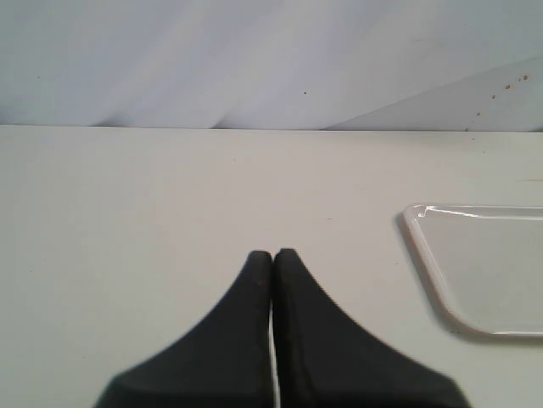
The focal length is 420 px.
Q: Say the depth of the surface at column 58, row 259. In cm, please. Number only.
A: 44.6
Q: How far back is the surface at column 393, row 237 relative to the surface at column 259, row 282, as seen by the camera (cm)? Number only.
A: 37.3
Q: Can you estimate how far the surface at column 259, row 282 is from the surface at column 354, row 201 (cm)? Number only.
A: 45.3
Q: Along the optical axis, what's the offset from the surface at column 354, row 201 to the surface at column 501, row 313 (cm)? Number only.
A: -15.6
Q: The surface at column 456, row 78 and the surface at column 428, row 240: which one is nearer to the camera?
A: surface at column 428, row 240
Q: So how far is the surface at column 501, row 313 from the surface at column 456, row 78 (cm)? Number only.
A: 44.0
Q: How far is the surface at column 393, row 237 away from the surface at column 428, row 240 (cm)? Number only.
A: 4.1
